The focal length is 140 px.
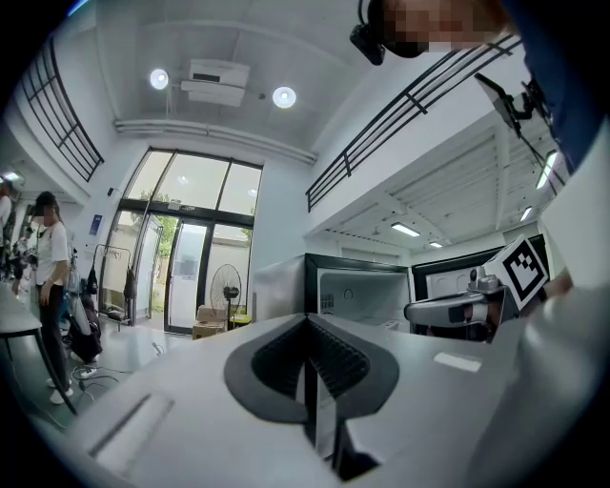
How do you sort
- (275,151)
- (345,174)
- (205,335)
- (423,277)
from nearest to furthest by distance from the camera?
(423,277)
(205,335)
(345,174)
(275,151)

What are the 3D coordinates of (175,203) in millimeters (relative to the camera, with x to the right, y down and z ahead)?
(-2865, -929, 2499)

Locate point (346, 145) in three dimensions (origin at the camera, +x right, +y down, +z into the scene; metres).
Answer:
(0.842, -2.043, 2.539)

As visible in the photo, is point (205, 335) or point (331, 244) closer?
point (205, 335)

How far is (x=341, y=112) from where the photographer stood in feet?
8.715

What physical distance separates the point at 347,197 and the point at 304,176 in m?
2.078

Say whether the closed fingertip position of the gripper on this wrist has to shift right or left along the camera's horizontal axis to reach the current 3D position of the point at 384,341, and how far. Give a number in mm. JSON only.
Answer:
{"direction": "right", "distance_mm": 30}

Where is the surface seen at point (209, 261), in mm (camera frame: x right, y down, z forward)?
(-1989, 340, 2663)

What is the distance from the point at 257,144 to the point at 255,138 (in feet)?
0.519

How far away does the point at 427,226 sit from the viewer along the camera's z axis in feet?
10.027

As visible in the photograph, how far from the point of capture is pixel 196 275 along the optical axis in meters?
2.483

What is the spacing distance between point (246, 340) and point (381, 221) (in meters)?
3.525

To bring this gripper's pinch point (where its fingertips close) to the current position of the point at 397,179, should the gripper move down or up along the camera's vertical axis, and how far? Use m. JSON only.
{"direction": "up", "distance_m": 0.875}

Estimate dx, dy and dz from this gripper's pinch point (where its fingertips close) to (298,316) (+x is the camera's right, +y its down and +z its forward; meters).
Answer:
(-0.013, 0.001, -0.008)

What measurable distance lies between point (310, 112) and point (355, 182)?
2.582 metres

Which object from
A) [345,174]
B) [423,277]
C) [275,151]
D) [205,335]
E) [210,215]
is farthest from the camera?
[275,151]

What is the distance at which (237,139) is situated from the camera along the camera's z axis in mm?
2913

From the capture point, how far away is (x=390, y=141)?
5.117 feet

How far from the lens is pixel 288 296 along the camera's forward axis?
0.754ft

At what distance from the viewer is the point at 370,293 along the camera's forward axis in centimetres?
50.4

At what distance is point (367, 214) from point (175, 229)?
4.076m

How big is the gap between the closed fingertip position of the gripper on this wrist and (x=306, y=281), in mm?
90

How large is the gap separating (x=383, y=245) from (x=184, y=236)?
5.553 metres

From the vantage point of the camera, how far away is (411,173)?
140.3cm

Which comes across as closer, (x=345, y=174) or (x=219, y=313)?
(x=219, y=313)

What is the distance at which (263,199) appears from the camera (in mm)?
3172
